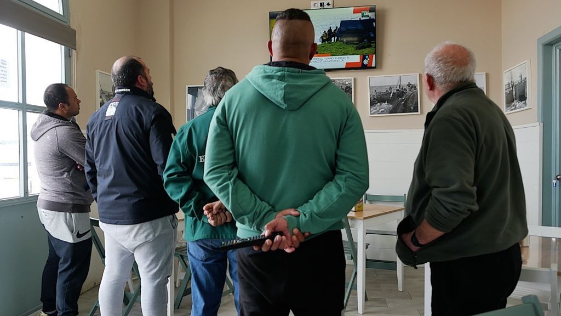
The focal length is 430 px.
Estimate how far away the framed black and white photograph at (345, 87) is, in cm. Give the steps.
Opposite edges: (331, 78), (354, 102)
Real span ≈ 38.1 cm
Apparent span = sqrt((354 - 331)^2 + (102 - 78)^2) = 33 px
Depth = focal length * real span / apparent span = 430 * 38.1 / 33 = 496.5 cm
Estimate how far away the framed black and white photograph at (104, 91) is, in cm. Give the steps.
Opposite edges: (97, 70), (99, 107)
Real span ≈ 37.9 cm
Apparent span = sqrt((99 - 97)^2 + (107 - 70)^2) = 37 px
Depth = focal length * real span / apparent span = 430 * 37.9 / 37 = 440.5 cm
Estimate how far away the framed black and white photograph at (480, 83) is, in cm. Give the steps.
Opposite edges: (484, 72), (485, 93)
Real span ≈ 23.5 cm
Apparent span = sqrt((485 - 484)^2 + (93 - 72)^2) = 21 px
Depth = focal length * real span / apparent span = 430 * 23.5 / 21 = 481.2 cm
